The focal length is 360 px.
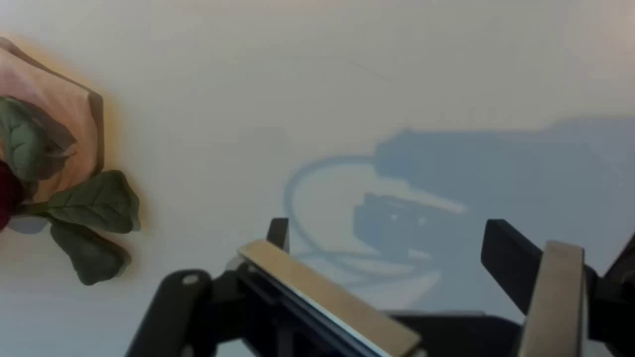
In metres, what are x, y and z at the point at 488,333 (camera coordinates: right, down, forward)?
(0.041, 0.037, 0.088)

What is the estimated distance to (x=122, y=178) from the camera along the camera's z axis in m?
0.350

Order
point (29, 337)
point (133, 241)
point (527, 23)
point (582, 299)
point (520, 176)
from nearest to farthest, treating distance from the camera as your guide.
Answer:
point (582, 299) → point (527, 23) → point (520, 176) → point (133, 241) → point (29, 337)

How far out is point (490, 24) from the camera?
256 mm

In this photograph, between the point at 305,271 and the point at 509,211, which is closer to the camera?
the point at 305,271

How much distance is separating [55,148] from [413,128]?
317 mm

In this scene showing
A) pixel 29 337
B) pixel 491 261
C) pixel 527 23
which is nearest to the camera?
pixel 491 261

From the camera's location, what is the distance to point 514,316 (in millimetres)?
360

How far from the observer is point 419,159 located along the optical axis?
0.998 feet

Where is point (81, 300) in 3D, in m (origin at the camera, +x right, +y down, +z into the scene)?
(-0.290, 0.146, 0.444)

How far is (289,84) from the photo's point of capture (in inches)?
11.53

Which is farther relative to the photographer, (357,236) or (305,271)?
(357,236)

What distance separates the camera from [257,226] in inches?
14.07

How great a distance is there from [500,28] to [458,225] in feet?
0.536

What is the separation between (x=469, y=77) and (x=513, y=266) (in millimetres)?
177

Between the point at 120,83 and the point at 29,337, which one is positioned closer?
the point at 120,83

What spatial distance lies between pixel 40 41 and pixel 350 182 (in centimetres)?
28.8

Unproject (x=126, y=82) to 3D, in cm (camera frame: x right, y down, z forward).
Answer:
(-16.5, -8.4, 31.1)

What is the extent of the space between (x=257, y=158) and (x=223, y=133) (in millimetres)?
37

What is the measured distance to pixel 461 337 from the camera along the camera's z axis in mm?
86

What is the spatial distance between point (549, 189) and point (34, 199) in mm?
472

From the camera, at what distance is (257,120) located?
0.310m

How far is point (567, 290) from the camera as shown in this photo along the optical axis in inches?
3.76
